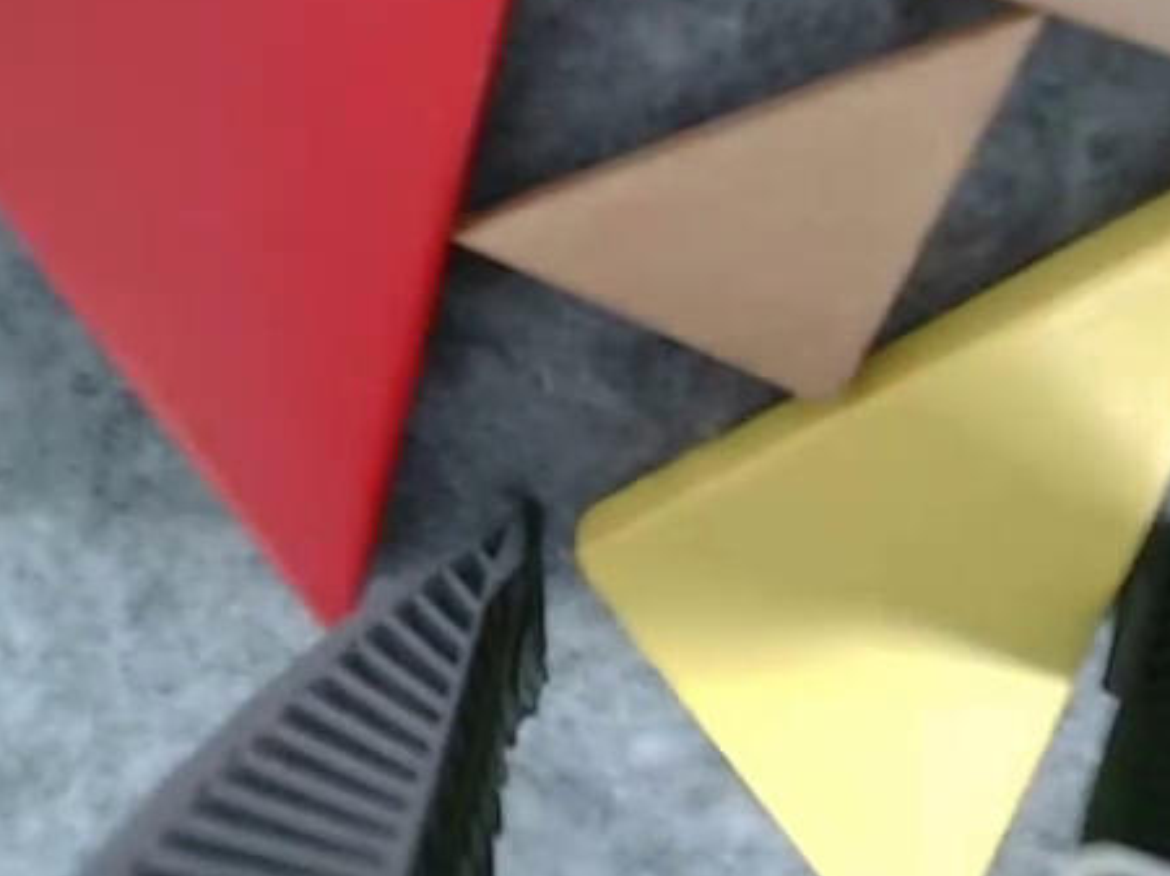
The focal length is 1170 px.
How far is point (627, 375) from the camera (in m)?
0.113
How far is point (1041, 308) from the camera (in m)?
0.104
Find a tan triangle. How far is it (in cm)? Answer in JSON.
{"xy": [757, 248], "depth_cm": 9.9}
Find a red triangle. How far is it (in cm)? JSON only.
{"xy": [214, 94], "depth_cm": 9.1}
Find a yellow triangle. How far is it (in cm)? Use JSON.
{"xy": [937, 560], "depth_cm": 11.5}
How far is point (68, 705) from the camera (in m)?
0.132
